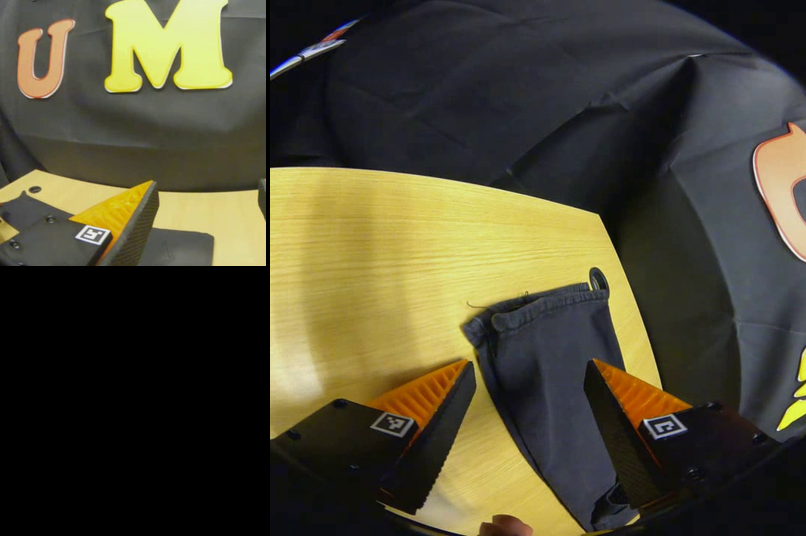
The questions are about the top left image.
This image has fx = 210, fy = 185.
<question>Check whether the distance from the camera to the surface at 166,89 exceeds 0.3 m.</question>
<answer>yep</answer>
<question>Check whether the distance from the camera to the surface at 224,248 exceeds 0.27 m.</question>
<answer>yep</answer>
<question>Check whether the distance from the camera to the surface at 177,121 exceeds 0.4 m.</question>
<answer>yep</answer>
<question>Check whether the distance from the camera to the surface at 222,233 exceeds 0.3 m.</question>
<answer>yep</answer>
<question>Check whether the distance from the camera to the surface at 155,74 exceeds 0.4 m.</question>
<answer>yep</answer>
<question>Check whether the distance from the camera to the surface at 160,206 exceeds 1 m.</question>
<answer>nope</answer>
